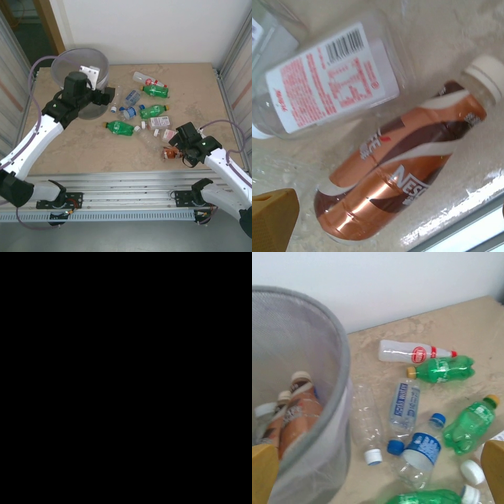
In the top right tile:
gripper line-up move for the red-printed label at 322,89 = 58 millimetres to the left, then 28 millimetres up
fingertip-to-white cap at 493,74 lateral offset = 60 millimetres to the right
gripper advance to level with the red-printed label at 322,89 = 76 millimetres
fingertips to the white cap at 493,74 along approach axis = 67 millimetres
